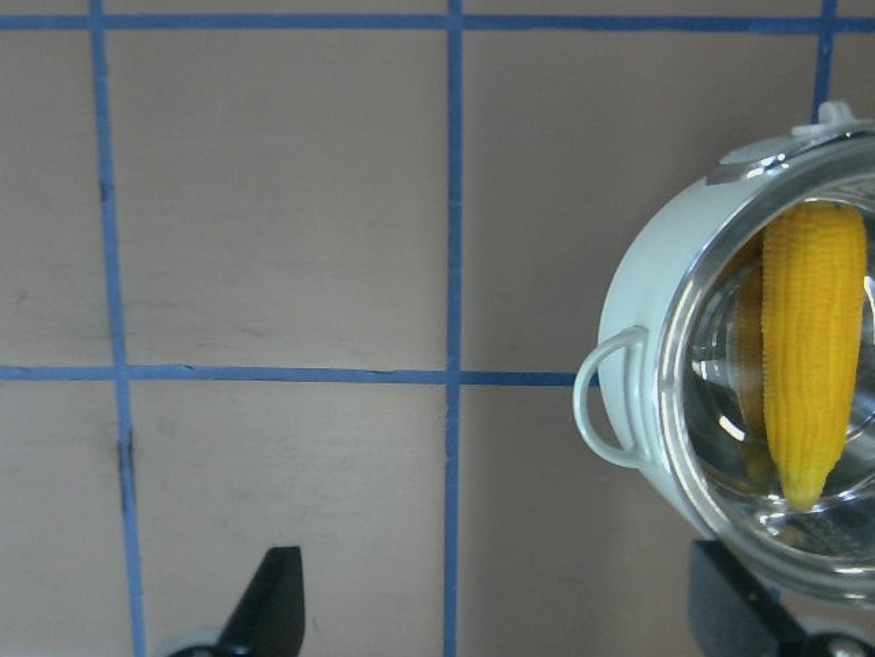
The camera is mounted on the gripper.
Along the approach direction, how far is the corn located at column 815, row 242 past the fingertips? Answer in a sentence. Only counting the approach direction, the corn located at column 815, row 242 is forward of the fingertip plane by 18.8 cm.
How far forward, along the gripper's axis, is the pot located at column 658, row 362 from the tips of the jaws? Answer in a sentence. The along-axis distance from the fingertips to the pot located at column 658, row 362 works out to 15.2 cm.
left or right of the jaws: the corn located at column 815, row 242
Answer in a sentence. The corn located at column 815, row 242 is positioned to the gripper's right.
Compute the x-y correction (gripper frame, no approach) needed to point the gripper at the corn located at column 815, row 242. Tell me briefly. You'd move 18.9 cm to the right and 8.5 cm up.
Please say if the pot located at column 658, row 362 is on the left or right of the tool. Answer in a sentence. In the photo, the pot located at column 658, row 362 is found to the right of the gripper.
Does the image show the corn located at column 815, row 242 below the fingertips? No.
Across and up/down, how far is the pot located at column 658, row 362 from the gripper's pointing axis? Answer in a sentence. Move the gripper 9.3 cm to the right and 2.6 cm up.
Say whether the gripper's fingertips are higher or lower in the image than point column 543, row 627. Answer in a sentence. The gripper's fingertips are higher in the image.
